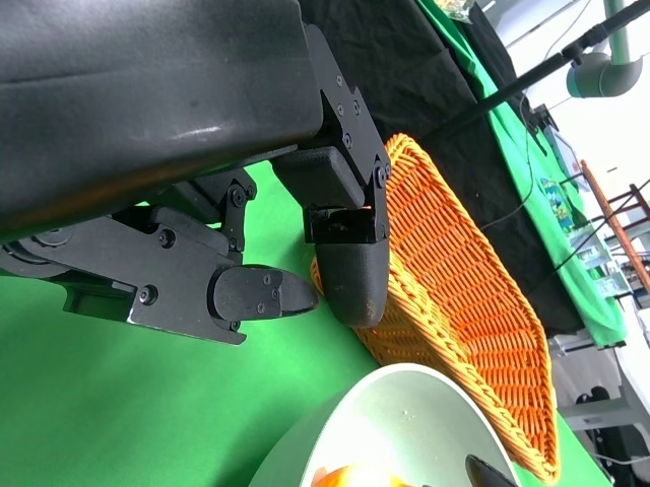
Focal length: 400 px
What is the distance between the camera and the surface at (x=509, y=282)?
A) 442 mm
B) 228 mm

A) 442 mm

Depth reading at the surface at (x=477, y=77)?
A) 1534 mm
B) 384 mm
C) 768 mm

C) 768 mm

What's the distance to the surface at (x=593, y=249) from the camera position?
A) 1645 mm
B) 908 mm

B) 908 mm

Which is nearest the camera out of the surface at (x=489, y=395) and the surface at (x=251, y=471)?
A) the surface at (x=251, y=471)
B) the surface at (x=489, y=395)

A) the surface at (x=251, y=471)

